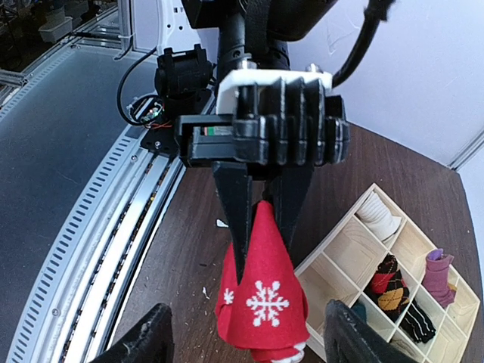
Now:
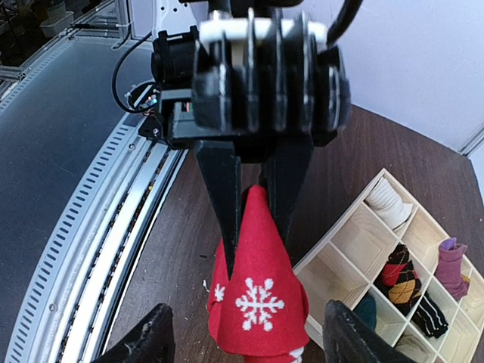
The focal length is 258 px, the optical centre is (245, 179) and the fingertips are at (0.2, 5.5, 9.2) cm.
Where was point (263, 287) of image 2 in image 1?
[271, 288]
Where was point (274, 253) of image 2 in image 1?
[280, 259]
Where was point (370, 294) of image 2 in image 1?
[361, 301]
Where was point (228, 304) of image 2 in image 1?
[238, 304]
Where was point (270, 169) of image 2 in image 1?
[276, 187]
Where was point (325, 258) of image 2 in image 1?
[318, 267]
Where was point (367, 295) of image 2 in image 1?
[357, 302]
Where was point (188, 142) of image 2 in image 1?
[205, 162]
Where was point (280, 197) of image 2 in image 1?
[285, 211]
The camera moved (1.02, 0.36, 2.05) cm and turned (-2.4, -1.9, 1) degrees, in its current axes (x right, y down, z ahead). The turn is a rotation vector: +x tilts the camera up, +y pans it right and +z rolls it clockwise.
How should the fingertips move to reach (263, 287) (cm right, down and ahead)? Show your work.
In image 1: (271, 288)
Lens distortion: small
With the camera's turn undone = (271, 288) rotated by (2.4, 1.9, -1) degrees = (281, 275)
Parallax in x = 281 − 263 = 18 px
Pixels from centre = 281 − 245 = 36 px
Depth = (focal length × move right − pixels from centre × move ahead) / parallax = (258 × 1.02 − 36 × 2.05) / 18 = (263.16 − 73.8) / 18 = 189.36 / 18 = 10.5 cm
Right of the camera ≈ 0.8 cm
Down from the camera ≈ 4.6 cm
From the fingertips = (right, down, depth) − fingertips = (0.8, 4.6, 10.5) − (0.2, 5.5, 9.2) = (0.6, -0.9, 1.3) cm
Would the fingertips close on that exact spot? no
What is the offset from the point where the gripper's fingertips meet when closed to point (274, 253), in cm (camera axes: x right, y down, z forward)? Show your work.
In image 1: (280, 259)
Lens distortion: small
With the camera's turn undone = (280, 259) rotated by (2.4, 1.9, -1) degrees = (290, 247)
Parallax in x = 290 − 274 = 16 px
Pixels from centre = 290 − 245 = 45 px
Depth = (focal length × move right − pixels from centre × move ahead) / parallax = (258 × 1.02 − 45 × 2.05) / 16 = (263.16 − 92.25) / 16 = 170.91 / 16 = 10.7 cm
Right of the camera ≈ 1.3 cm
Down from the camera ≈ 3.2 cm
From the fingertips = (right, down, depth) − fingertips = (1.3, 3.2, 10.7) − (0.2, 5.5, 9.2) = (1.1, -2.3, 1.5) cm
Would the fingertips close on that exact spot? no
